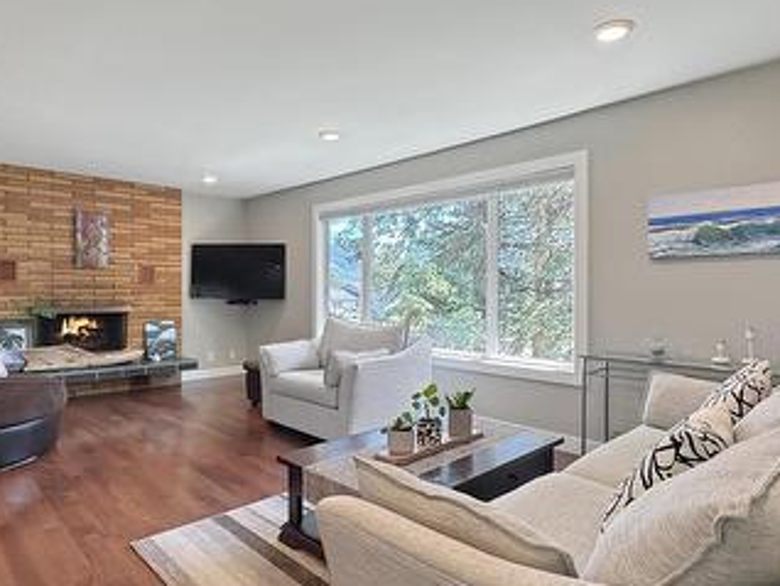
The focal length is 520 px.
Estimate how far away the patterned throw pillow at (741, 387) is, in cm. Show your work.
Opposite edges: (710, 407), (764, 359)
Real span ~ 22.6 cm
Span in the image = sqrt((764 - 710)**2 + (407 - 359)**2) = 72 px
Depth = focal length * real span / span in the image = 520 * 22.6 / 72 = 163.2 cm
